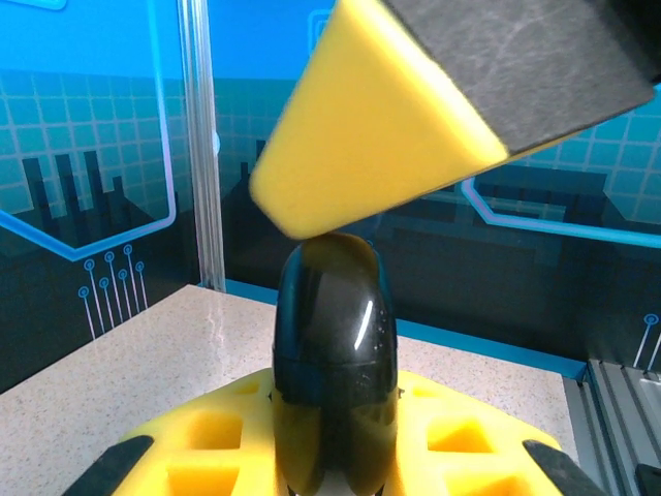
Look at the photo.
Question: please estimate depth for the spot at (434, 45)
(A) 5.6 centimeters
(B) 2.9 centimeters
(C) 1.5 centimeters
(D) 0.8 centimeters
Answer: (A) 5.6 centimeters

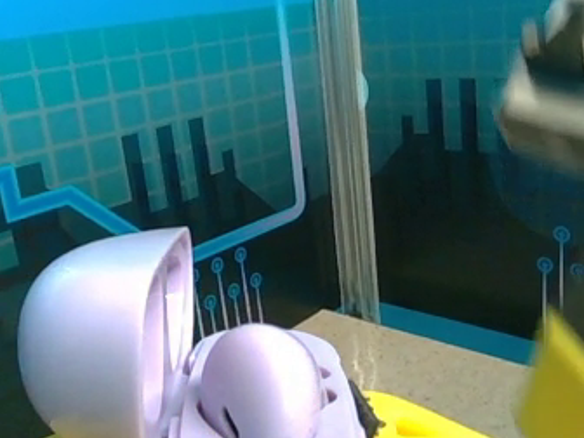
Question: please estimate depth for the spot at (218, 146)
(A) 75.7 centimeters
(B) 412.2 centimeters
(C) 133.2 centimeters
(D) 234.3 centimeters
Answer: (A) 75.7 centimeters

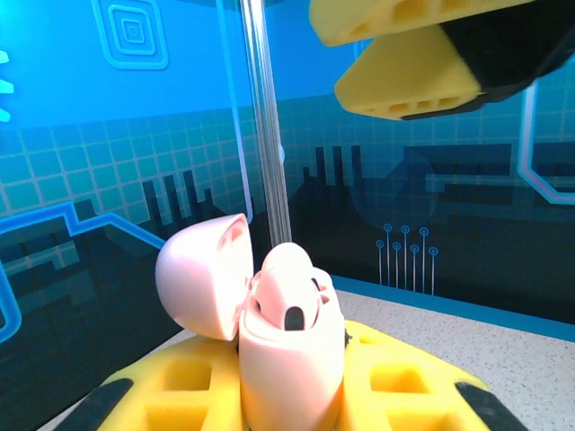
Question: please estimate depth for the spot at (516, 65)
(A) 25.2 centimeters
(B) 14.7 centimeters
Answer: (B) 14.7 centimeters

